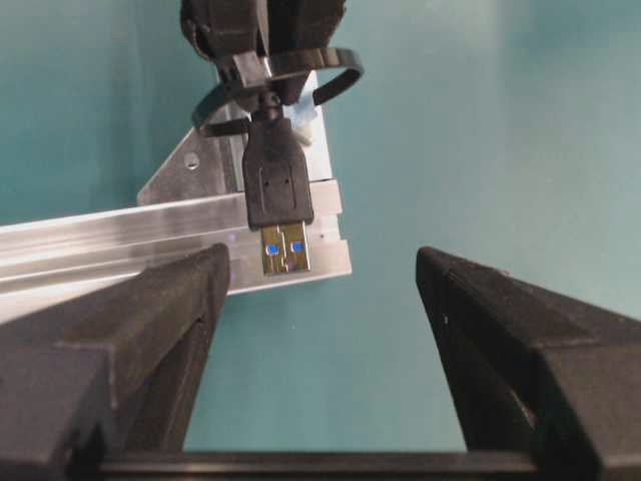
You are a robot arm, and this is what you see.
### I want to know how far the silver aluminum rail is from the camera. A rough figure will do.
about 187 millimetres

